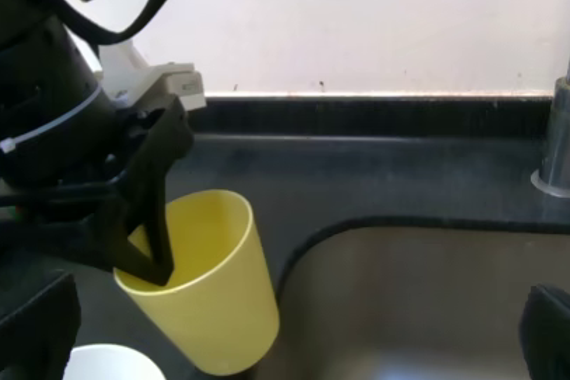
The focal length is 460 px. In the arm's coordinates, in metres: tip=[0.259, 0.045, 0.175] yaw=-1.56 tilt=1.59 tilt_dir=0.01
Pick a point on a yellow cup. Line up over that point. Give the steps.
Yellow cup: at (209, 288)
Spot straight below the gripper: below the picture
Offset right in the picture ≈ -0.053 m
Offset up in the picture ≈ 0.083 m
Picture right, in the arm's axes = (cos(yaw), sin(yaw)) = (cos(-1.56), sin(-1.56)) = (0.011, -1.000)
Picture up, in the arm's axes = (-sin(yaw), cos(yaw)) = (1.000, 0.011)
Move = offset right × picture right + offset up × picture up = -0.053 × (0.011, -1.000) + 0.083 × (1.000, 0.011) = (0.082, 0.054) m
Goal = tip + move = (0.259, 0.045) + (0.082, 0.054) = (0.341, 0.099) m
Distance to move = √(0.082² + 0.054²) = 0.098 m
Lined up before the move (within 0.02 m)? 0.098 ≥ 0.02, so no
